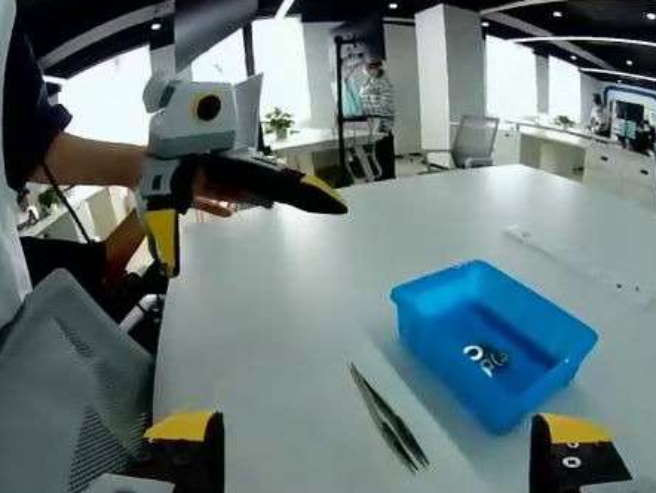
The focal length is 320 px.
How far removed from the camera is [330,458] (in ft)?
0.633

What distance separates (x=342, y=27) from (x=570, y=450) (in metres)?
2.233

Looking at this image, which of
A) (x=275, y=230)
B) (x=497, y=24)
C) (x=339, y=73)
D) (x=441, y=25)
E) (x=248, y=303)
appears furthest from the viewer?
(x=497, y=24)

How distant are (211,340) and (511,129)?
10.696 feet

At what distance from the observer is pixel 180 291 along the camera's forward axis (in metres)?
0.454

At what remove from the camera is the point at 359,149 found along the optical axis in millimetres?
2380

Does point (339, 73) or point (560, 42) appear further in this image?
point (560, 42)

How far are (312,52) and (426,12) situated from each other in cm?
173.3

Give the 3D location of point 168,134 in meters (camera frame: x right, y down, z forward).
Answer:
(-0.131, -0.091, 0.219)

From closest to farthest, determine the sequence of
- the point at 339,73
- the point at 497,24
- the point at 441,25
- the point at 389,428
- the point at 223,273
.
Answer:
the point at 389,428 < the point at 223,273 < the point at 339,73 < the point at 441,25 < the point at 497,24

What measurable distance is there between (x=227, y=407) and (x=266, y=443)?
5.6 centimetres

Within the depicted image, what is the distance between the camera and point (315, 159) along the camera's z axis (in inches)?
117.64

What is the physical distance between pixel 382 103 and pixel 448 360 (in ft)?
6.872

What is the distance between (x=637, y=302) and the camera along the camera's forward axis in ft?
0.861

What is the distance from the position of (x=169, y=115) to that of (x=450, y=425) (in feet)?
1.086

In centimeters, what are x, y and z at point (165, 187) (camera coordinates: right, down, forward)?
(-12.1, -4.5, 20.7)

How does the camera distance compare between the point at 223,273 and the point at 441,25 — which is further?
the point at 441,25

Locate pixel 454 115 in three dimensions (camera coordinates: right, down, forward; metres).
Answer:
(1.649, -1.844, 3.777)

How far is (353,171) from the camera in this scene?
8.375 feet

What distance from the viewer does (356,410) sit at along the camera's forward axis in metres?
0.230

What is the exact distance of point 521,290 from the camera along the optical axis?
0.265m

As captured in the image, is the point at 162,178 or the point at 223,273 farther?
the point at 223,273

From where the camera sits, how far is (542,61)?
3.967 m
